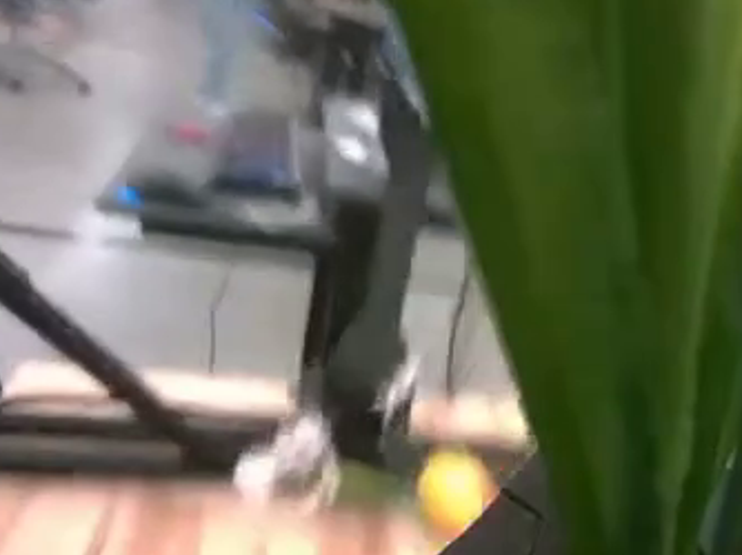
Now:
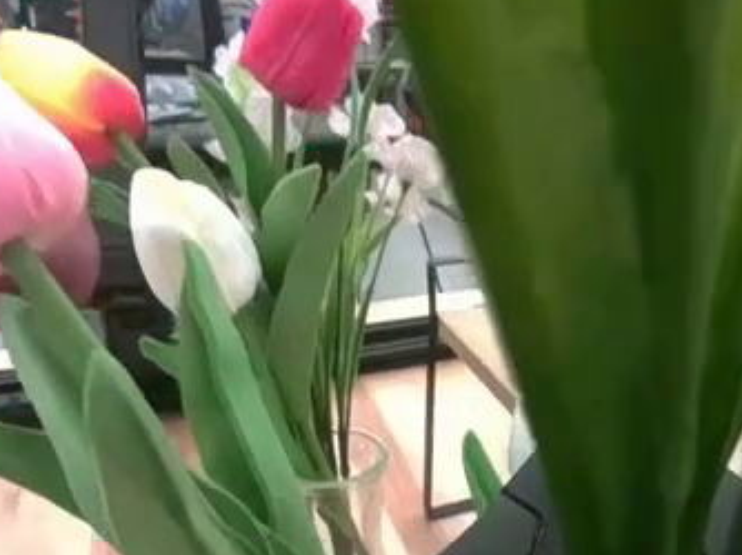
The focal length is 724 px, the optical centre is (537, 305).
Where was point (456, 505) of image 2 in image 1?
out of view
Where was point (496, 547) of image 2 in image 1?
on the gripper
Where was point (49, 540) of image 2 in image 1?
out of view
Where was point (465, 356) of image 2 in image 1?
out of view
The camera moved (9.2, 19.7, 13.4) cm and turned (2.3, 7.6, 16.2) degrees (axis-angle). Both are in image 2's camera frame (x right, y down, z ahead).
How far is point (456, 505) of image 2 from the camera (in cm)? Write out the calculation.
Match in image 1: out of view, so can't triangulate
Depth by eye ≈ 49.8 cm
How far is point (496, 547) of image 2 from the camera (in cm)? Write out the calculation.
Match in image 1: it moves with the camera, so can't triangulate
Depth by eye ≈ 6.3 cm
